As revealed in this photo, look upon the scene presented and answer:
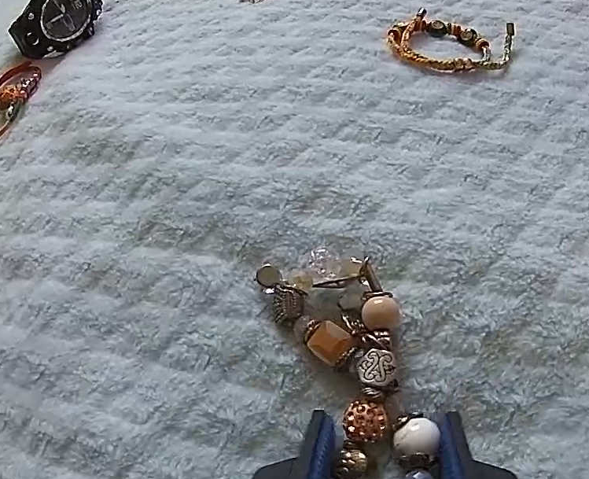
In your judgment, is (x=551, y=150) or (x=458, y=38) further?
(x=458, y=38)

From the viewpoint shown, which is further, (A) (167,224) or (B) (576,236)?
(A) (167,224)

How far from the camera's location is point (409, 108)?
0.182 metres

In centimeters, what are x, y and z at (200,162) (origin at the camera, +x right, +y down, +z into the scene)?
(-3.5, -2.9, 17.6)

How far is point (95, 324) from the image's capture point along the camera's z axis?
5.64 inches

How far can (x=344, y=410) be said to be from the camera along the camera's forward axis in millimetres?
114

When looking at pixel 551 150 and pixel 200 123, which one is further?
pixel 200 123

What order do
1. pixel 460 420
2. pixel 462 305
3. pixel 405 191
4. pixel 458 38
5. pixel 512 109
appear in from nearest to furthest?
1. pixel 460 420
2. pixel 462 305
3. pixel 405 191
4. pixel 512 109
5. pixel 458 38

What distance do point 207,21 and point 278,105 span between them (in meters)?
0.110

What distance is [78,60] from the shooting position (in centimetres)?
26.5

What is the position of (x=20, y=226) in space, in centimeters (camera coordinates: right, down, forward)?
(-11.6, -1.0, 18.0)

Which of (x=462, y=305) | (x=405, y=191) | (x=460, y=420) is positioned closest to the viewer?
(x=460, y=420)

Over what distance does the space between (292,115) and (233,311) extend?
3.41 inches

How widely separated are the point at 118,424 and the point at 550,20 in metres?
0.278

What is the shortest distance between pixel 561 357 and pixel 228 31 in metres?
0.226

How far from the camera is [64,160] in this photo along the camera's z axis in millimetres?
199

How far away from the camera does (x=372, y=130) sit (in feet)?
0.576

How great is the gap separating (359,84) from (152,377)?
0.139 metres

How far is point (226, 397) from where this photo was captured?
122 millimetres

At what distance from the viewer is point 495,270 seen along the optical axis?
0.132 metres

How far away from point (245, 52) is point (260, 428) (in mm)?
179

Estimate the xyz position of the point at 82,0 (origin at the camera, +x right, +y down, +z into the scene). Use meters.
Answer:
(-0.153, -0.170, 0.286)

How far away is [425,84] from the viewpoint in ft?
0.628
